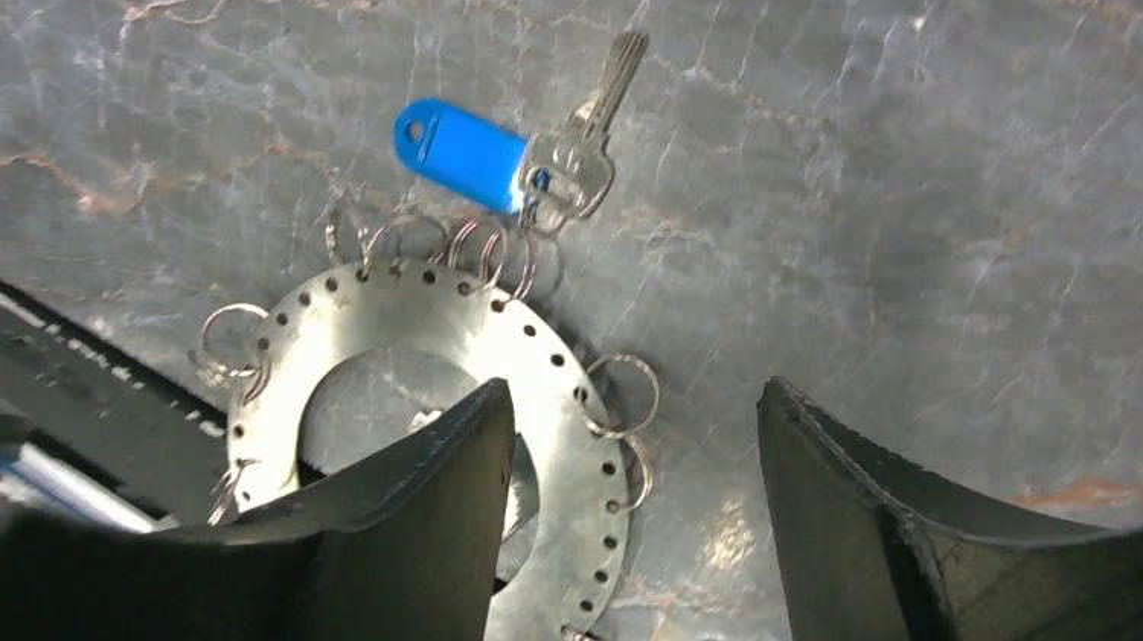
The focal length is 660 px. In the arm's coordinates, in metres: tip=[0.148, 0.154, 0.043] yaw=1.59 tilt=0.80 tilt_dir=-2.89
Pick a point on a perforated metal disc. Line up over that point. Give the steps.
Perforated metal disc: pixel (424, 309)
Where the gripper would land: (666, 362)
Error right in the picture: about -0.072 m
Error up in the picture: about 0.012 m
Picture right, in the arm's axes = (cos(yaw), sin(yaw)) = (cos(1.59), sin(1.59)) = (-0.019, 1.000)
Picture up, in the arm's axes = (-sin(yaw), cos(yaw)) = (-1.000, -0.019)
Move = error right * picture right + error up * picture up = -0.072 * (-0.019, 1.000) + 0.012 * (-1.000, -0.019) = (-0.011, -0.072) m
New position = tip + move = (0.148, 0.154) + (-0.011, -0.072) = (0.137, 0.082) m
Distance to move = sqrt((-0.011)^2 + (-0.072)^2) = 0.073 m
Already lined up (within 0.02 m)? 0.073 >= 0.02, so no
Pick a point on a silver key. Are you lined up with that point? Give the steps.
Silver key: pixel (563, 162)
Where the gripper would land: (666, 362)
Error right in the picture: about -0.029 m
Error up in the picture: about 0.055 m
Picture right, in the arm's axes = (cos(yaw), sin(yaw)) = (cos(1.59), sin(1.59)) = (-0.019, 1.000)
Picture up, in the arm's axes = (-sin(yaw), cos(yaw)) = (-1.000, -0.019)
Move = error right * picture right + error up * picture up = -0.029 * (-0.019, 1.000) + 0.055 * (-1.000, -0.019) = (-0.054, -0.030) m
New position = tip + move = (0.148, 0.154) + (-0.054, -0.030) = (0.094, 0.124) m
Distance to move = sqrt((-0.054)^2 + (-0.030)^2) = 0.062 m
Lined up (within 0.02 m)? 0.062 >= 0.02, so no
